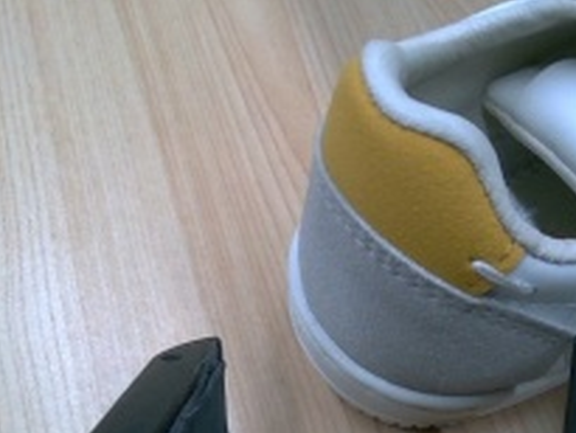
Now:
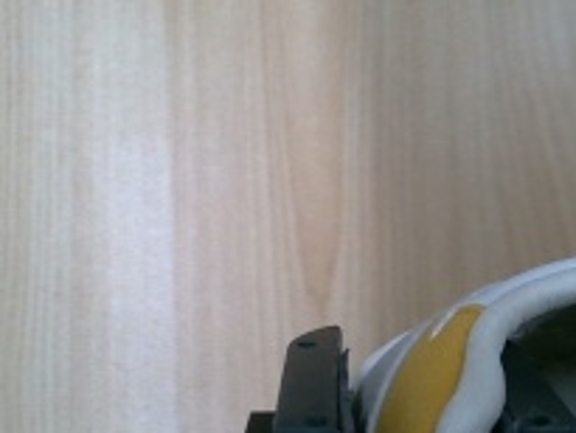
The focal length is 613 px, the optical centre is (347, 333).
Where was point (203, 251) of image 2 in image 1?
[196, 168]
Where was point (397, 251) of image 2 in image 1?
hidden
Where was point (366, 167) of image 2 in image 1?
[331, 75]
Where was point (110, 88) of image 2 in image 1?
[76, 67]
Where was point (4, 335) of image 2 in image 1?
[1, 283]
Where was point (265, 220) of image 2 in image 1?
[250, 132]
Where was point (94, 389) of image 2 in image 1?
[109, 309]
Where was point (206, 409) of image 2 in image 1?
[235, 299]
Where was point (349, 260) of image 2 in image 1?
hidden
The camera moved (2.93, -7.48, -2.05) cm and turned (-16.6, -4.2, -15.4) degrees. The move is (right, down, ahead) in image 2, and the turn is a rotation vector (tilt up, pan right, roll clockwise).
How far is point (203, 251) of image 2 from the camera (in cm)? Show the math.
Match in image 1: (196, 168)
Lens distortion: small
Corrected for the turn = (196, 168) rotated by (16.6, 4.2, 15.4) degrees = (306, -74)
Shift in y = -74 - 251 = -325 px
Pixels from centre = -74 - 333 = -407 px
Depth = (focal length · move down - pixels from centre · move ahead) / shift = (613 · (-7.48) - (-407) · (-2.05)) / (-325) = (-4585.24 - 834.35) / (-325) = -5419.59 / (-325) = 16.7 cm
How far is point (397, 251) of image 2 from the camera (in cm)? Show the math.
Match in image 1: hidden, so can't triangulate
Depth by eye ≈ 16.8 cm
